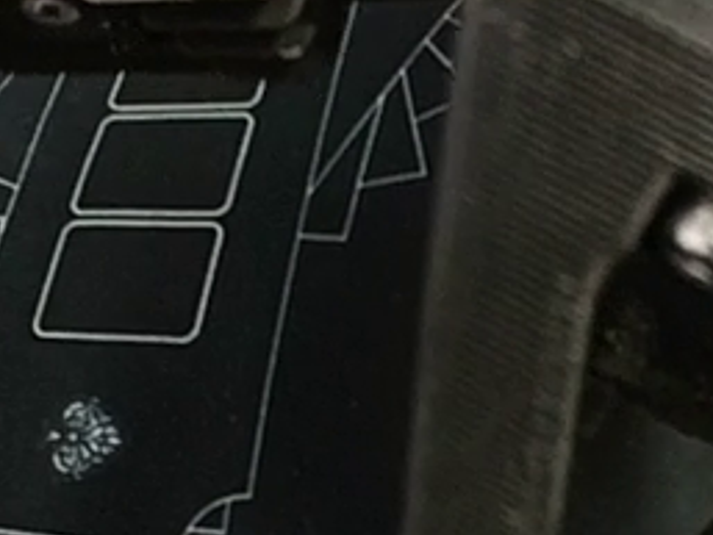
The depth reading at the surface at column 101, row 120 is 0.261 m.
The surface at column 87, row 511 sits 0.199 m from the camera.
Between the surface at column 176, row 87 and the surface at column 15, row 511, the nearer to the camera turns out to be the surface at column 15, row 511.
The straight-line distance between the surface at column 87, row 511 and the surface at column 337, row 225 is 0.089 m.
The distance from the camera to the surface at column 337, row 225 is 0.227 m.
